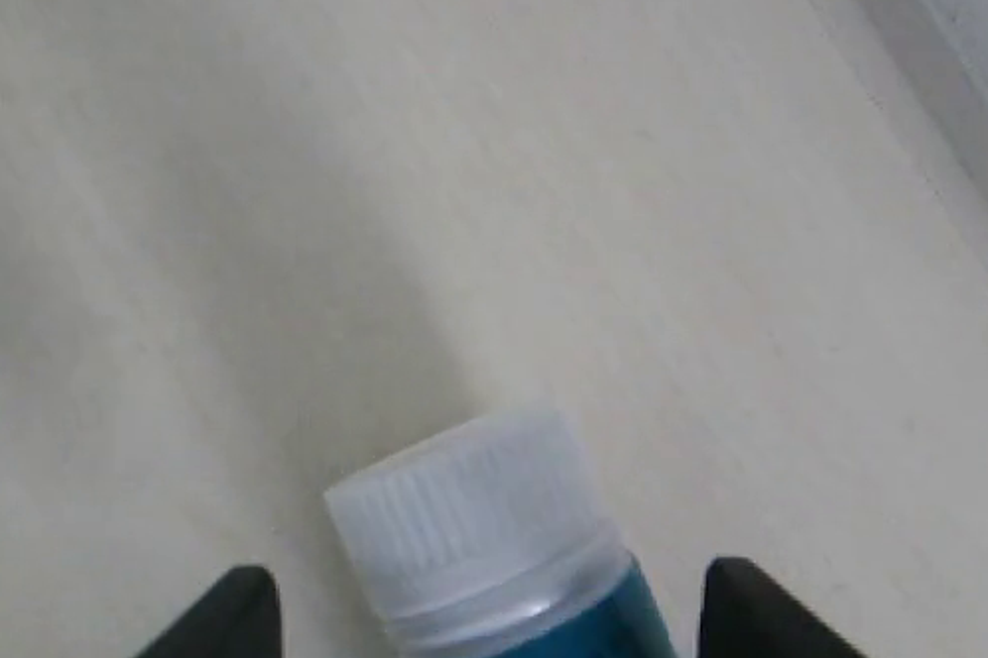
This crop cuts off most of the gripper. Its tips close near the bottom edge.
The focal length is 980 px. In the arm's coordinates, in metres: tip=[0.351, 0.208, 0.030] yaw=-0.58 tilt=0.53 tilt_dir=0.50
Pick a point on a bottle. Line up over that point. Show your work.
Bottle: at (508, 593)
Where the gripper would land: (488, 625)
Error right in the image: about 0.004 m
Error up in the image: about 0.004 m
Image right, in the arm's axes = (cos(yaw), sin(yaw)) = (cos(-0.58), sin(-0.58)) = (0.836, -0.548)
Image up, in the arm's axes = (-sin(yaw), cos(yaw)) = (0.548, 0.836)
Move = error right * image right + error up * image up = 0.004 * (0.836, -0.548) + 0.004 * (0.548, 0.836) = (0.006, 0.001) m
Target = tip + move = (0.351, 0.208) + (0.006, 0.001) = (0.357, 0.209) m
Length of the move = sqrt(0.006^2 + 0.001^2) = 0.006 m
Lined up to begin with (within 0.02 m)? 0.006 < 0.02, so yes
